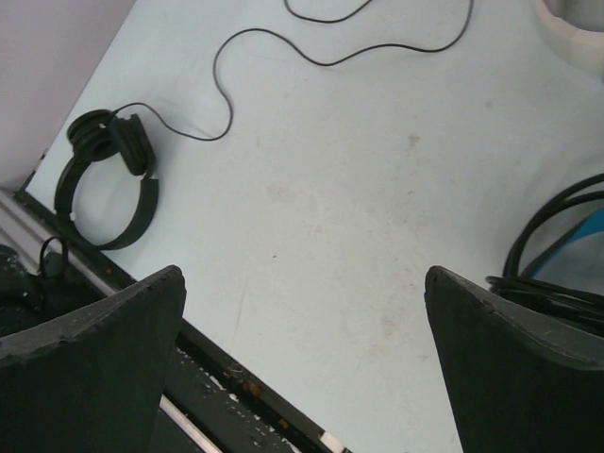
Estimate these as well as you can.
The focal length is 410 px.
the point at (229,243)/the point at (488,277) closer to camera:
point at (488,277)
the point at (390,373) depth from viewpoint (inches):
13.2
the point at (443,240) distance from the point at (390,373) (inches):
4.7
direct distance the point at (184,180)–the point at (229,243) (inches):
4.2
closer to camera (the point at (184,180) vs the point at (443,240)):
point at (443,240)
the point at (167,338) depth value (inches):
5.2
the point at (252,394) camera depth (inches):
15.0
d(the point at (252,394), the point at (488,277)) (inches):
9.3
